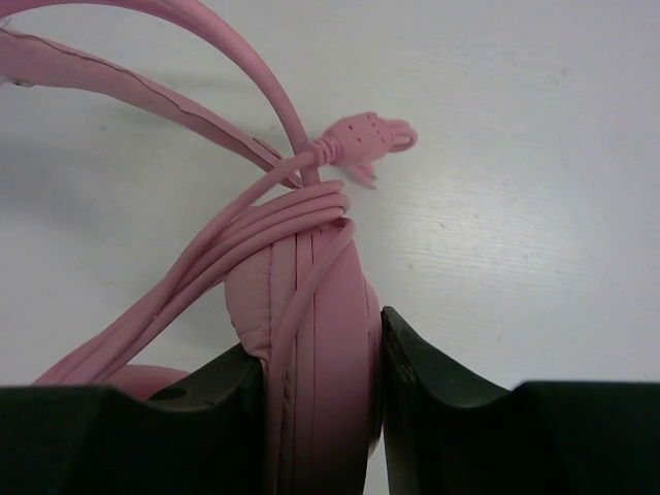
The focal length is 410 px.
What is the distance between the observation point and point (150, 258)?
34.1 centimetres

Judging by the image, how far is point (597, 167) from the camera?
0.300m

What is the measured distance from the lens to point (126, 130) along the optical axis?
1.078ft

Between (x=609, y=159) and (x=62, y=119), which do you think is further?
(x=62, y=119)

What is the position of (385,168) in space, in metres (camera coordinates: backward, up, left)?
(-0.314, 0.063, -0.039)

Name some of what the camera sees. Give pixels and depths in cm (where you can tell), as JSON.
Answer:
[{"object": "cord", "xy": [299, 211]}, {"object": "headphones", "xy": [309, 278], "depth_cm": 10.5}]

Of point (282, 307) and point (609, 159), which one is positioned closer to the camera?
point (282, 307)

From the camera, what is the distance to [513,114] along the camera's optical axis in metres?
0.300

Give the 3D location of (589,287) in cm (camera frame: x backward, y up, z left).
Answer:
(-31.2, -2.9, -19.7)

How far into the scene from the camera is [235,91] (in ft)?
1.038

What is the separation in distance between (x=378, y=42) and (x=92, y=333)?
1.121 ft

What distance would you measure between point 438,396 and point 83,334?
1.251 feet

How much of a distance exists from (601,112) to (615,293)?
0.449 feet

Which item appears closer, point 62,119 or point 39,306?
point 62,119

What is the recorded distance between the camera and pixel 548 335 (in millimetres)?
320

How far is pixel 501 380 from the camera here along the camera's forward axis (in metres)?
0.328

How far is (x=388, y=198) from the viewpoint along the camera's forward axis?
317 millimetres
